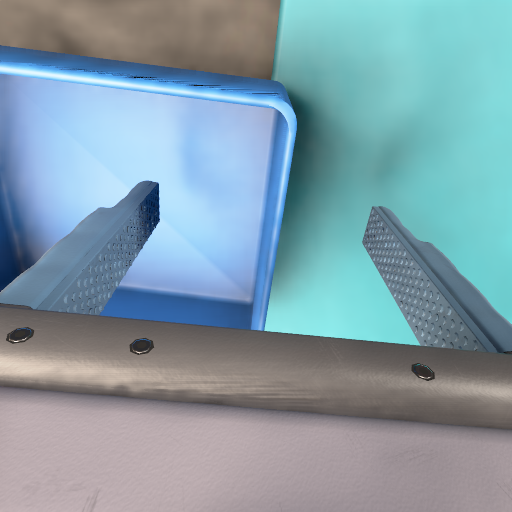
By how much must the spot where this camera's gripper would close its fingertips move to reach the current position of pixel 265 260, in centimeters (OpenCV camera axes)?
(-0.1, 2.7, -5.9)

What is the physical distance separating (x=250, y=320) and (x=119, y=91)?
180 millimetres

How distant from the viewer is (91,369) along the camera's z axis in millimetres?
65

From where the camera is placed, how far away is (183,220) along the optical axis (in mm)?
262

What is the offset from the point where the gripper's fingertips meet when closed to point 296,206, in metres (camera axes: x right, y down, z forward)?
(0.024, -0.011, 0.050)

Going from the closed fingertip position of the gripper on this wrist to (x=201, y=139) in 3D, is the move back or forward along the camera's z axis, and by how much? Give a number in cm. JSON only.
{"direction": "forward", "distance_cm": 2.7}

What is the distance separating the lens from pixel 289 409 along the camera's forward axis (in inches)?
2.55

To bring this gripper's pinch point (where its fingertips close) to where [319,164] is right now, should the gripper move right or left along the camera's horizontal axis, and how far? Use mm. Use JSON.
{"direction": "right", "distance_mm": 39}

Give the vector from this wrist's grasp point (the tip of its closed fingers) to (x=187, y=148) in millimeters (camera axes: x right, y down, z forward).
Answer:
(-51, -47, 30)

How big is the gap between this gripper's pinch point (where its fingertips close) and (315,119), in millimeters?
75

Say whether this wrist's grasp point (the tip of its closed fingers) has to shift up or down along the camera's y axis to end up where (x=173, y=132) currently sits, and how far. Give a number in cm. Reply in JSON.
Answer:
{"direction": "up", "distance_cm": 5.6}

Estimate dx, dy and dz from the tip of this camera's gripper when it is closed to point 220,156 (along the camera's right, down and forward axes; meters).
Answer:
(-0.029, -0.042, 0.032)

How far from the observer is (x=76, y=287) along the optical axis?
11.0 cm

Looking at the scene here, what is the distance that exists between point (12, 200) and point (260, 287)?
0.694 ft

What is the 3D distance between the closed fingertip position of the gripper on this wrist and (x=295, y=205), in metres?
0.06

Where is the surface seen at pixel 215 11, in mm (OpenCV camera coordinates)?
(-24, -143, 208)

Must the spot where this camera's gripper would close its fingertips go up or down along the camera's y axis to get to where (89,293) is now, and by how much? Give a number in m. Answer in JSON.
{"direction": "down", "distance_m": 0.037}

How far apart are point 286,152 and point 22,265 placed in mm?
270

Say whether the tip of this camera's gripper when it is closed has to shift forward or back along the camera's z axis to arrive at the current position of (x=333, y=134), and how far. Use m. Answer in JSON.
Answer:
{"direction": "forward", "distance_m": 0.026}

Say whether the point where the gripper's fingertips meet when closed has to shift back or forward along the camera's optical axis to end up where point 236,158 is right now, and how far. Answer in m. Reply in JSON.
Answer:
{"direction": "forward", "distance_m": 0.032}
